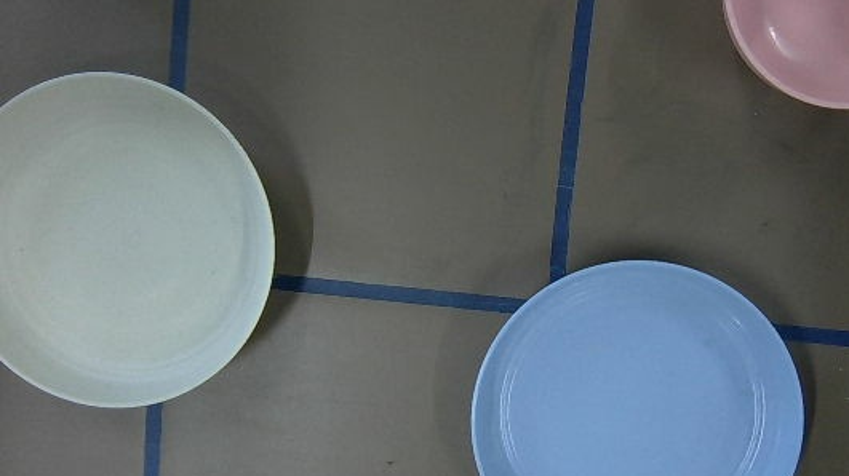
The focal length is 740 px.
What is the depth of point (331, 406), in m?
0.474
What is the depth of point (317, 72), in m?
0.454
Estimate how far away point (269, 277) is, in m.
0.439
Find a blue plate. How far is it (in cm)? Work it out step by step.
Pixel: (637, 400)
Endpoints: (472, 421), (803, 421)
Size in pixels = 803 - 472 = 331 px
Physical size ~ 19.9 cm
Distance = focal length * physical size / size in pixels = 740 * 19.9 / 331 = 44.5 cm
